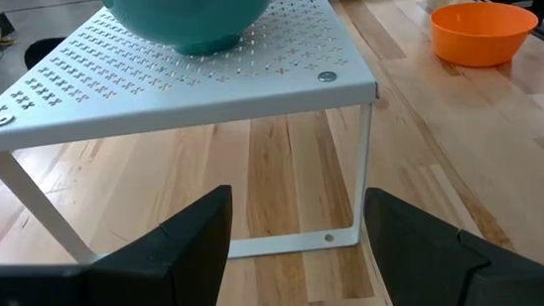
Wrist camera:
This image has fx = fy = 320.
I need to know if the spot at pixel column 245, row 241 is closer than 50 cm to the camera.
yes

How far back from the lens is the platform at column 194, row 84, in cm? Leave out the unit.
17.2

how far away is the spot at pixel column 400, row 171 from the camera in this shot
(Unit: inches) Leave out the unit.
11.4

